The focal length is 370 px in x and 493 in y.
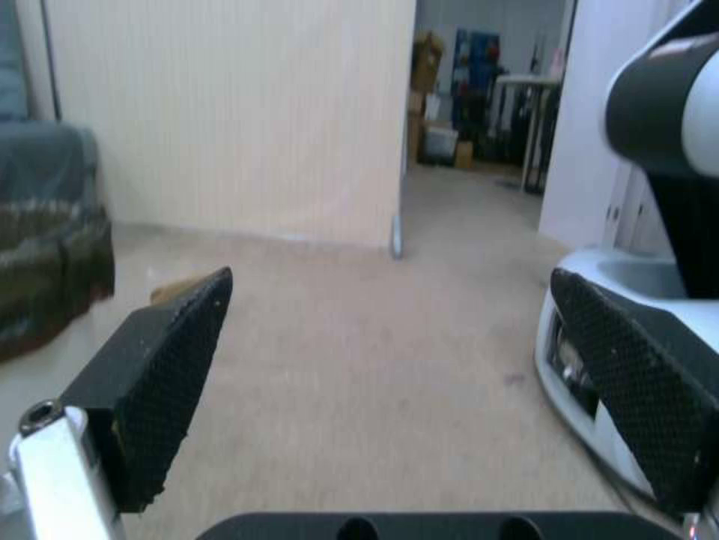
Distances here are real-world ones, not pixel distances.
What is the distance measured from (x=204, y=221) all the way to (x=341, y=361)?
1015 mm

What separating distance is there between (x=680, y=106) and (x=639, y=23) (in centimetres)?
136.6

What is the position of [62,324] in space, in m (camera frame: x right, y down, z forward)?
(-0.392, 0.058, 0.481)

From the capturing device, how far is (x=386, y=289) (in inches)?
46.98

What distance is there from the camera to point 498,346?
0.952 meters

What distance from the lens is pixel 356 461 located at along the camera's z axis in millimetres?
584

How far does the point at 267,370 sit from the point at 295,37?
39.99 inches

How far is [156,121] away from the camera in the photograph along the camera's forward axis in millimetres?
1449

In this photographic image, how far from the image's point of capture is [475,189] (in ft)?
10.537

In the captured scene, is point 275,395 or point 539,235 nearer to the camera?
point 275,395

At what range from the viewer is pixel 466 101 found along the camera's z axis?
5228 mm

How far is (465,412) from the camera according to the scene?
71.4 cm

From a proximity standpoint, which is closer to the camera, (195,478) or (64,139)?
(195,478)

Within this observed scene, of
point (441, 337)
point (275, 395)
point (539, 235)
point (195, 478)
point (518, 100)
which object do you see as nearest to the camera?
point (195, 478)

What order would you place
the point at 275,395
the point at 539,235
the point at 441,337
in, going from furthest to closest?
the point at 539,235
the point at 441,337
the point at 275,395

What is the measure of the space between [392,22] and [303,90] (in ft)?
1.278

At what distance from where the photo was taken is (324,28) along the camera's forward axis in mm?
1374

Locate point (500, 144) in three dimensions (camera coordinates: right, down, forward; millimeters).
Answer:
(1919, -1234, 4922)

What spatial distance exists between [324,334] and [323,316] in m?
0.089

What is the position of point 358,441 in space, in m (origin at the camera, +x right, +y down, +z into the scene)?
(-0.001, 0.224, 0.623)

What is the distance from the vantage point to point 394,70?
1.422m

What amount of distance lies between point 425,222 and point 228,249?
1.130 m

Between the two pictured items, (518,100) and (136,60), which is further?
(518,100)
